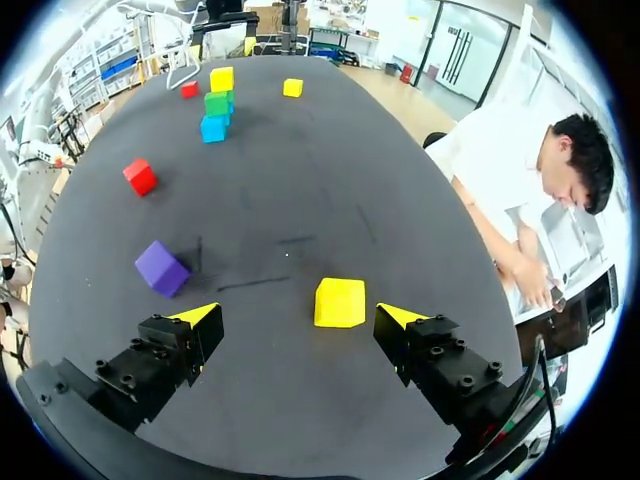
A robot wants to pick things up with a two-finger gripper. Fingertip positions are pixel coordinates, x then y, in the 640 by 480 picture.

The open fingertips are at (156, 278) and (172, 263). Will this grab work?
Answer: No

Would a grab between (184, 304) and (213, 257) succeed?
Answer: No

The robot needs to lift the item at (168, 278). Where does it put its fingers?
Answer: [[155, 304], [179, 246]]

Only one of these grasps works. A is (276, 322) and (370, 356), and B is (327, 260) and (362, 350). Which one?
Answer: B

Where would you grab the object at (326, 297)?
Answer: [[301, 304], [367, 309]]

